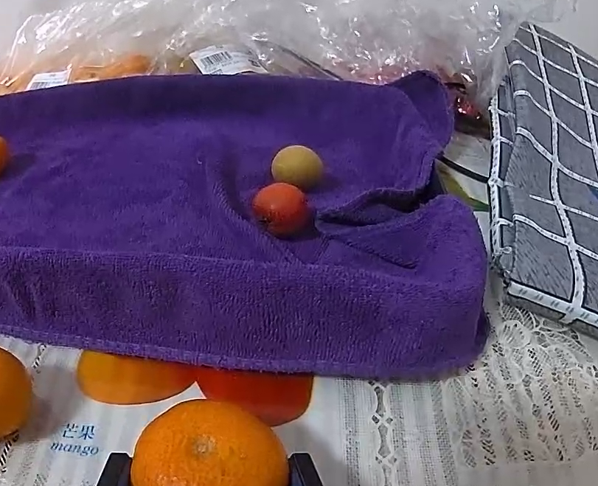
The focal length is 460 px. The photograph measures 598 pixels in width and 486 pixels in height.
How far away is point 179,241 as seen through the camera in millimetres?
195

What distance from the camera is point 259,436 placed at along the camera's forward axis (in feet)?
0.34

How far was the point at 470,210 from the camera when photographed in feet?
0.57

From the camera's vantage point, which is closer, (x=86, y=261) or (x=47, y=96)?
(x=86, y=261)

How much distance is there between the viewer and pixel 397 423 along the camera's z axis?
0.444 feet

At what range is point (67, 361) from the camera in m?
0.14

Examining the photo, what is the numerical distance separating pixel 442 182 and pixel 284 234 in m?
0.07

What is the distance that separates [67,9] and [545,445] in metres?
0.49

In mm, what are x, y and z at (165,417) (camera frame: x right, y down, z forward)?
(-33, 43, 104)

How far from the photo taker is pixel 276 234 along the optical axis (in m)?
0.19

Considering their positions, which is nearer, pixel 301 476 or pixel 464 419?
pixel 301 476

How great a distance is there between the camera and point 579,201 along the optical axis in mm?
231

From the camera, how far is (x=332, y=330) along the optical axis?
0.14m

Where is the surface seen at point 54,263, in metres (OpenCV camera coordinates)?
(-0.078, 0.004, 0.133)

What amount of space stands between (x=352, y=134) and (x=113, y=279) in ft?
0.63

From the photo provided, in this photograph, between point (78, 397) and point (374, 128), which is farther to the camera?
point (374, 128)

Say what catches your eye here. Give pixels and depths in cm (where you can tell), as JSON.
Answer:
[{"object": "purple towel", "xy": [127, 248]}, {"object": "large orange", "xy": [208, 477], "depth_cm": 9.0}]

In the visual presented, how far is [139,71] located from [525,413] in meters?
0.36
